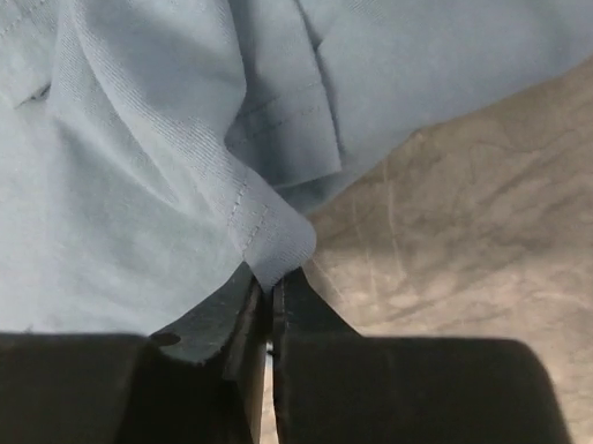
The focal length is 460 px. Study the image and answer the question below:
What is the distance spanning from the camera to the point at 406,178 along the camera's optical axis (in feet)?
0.457

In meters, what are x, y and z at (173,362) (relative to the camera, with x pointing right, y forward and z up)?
(-0.011, 0.042, -0.013)

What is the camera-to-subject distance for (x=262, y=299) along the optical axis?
0.341ft

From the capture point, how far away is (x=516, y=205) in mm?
136

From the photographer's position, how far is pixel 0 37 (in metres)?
0.137

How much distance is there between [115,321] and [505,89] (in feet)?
0.550

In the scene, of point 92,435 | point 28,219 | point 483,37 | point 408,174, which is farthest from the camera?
point 28,219

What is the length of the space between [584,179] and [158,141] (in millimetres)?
120

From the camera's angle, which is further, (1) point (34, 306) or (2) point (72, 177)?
(1) point (34, 306)

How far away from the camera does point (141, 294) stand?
0.179 meters

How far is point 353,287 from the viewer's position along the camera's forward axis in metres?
0.162

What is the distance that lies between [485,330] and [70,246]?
0.155m

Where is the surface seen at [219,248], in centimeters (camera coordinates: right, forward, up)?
(-2.7, 16.1, -0.9)

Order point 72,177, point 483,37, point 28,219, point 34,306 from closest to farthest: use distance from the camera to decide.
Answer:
1. point 483,37
2. point 72,177
3. point 28,219
4. point 34,306

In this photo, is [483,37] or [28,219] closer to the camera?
[483,37]

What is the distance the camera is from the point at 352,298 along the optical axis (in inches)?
6.45

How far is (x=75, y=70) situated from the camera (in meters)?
0.136

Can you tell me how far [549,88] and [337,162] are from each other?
60 millimetres

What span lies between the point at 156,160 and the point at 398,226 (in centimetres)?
7.9

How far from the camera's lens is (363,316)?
166 mm

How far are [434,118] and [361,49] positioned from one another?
2.7cm

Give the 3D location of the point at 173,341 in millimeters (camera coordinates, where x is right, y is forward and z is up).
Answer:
(-20, 73, -19)
